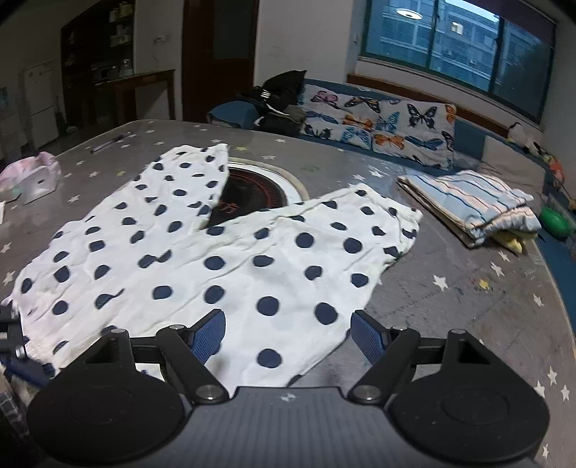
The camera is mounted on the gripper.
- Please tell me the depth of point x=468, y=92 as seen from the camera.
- About 1.74 m.
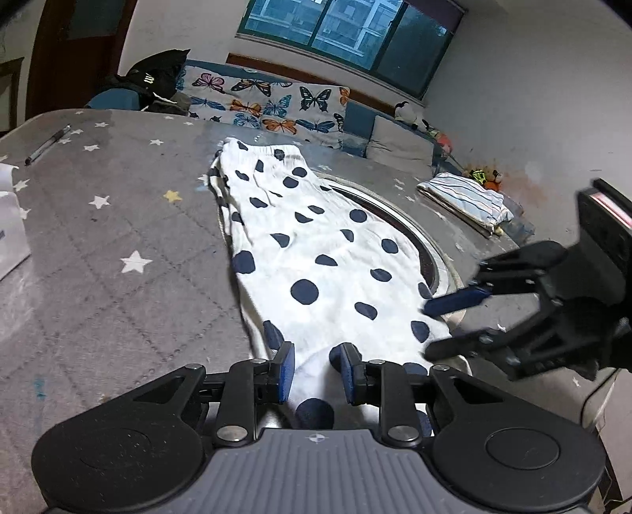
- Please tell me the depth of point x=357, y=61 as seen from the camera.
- About 2.32 m.
